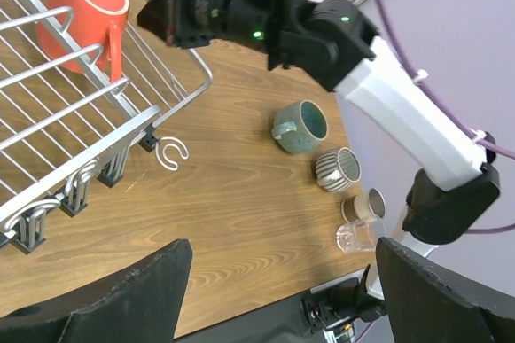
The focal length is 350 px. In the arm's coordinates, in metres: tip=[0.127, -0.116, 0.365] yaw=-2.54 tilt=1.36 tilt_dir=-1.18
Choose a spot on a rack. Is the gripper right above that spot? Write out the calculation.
Rack: at (72, 126)
Spot straight below the gripper: (62, 309)
Error right in the image ~ -0.040 m (as if seen from straight overhead; perspective puts the point's pixel right of the landing spot)
Error up in the image ~ 0.219 m
Image right, in the arm's axes = (cos(yaw), sin(yaw)) = (cos(-2.54), sin(-2.54)) = (-0.824, -0.566)
Image up, in the arm's axes = (-sin(yaw), cos(yaw)) = (0.566, -0.824)
Move = error right * image right + error up * image up = -0.040 * (-0.824, -0.566) + 0.219 * (0.566, -0.824) = (0.157, -0.158) m
Goal = tip + move = (0.127, -0.116) + (0.157, -0.158) = (0.284, -0.274) m
Distance to move = sqrt(0.157**2 + (-0.158)**2) = 0.223 m
Lined up (within 0.02 m)? 0.223 >= 0.02, so no
